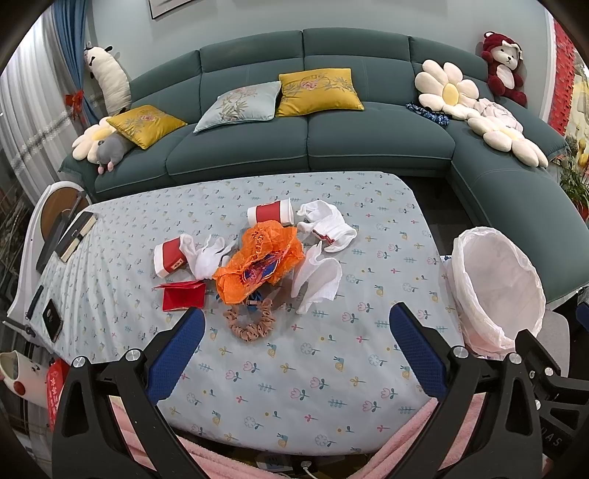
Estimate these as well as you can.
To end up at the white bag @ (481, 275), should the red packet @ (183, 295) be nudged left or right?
right
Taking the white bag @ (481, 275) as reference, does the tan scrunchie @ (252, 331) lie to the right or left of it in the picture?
left
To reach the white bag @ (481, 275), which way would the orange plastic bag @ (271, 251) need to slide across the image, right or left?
right
